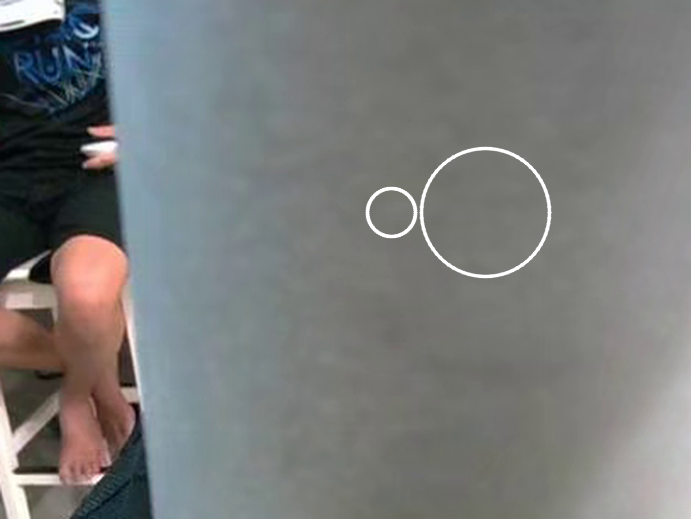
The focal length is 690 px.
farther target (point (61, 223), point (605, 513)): point (61, 223)
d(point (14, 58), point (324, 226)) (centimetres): 118
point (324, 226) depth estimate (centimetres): 6
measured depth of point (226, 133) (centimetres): 6
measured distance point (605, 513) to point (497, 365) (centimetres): 2
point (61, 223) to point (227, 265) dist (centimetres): 113
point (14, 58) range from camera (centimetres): 106
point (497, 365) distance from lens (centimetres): 6
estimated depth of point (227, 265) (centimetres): 6
